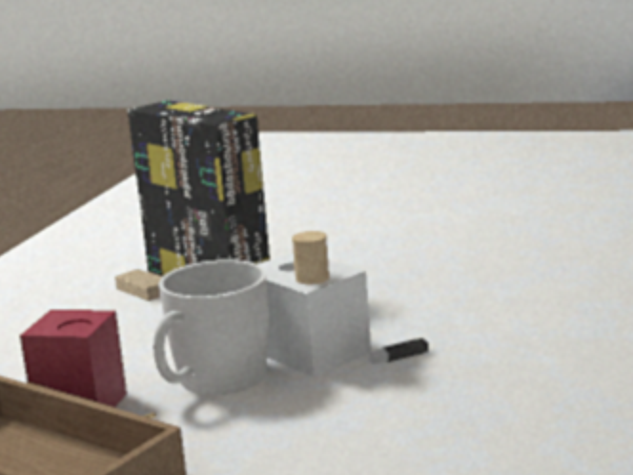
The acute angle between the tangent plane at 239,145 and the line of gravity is 0°.
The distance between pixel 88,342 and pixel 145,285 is 29.2 cm.
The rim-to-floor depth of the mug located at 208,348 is 8.5 cm.
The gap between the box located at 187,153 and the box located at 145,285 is 0.9 cm.
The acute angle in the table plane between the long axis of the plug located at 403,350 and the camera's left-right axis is 23°.
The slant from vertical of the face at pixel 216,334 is 3°.
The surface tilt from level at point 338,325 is 90°.
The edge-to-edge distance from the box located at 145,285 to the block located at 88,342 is 21.2 cm.
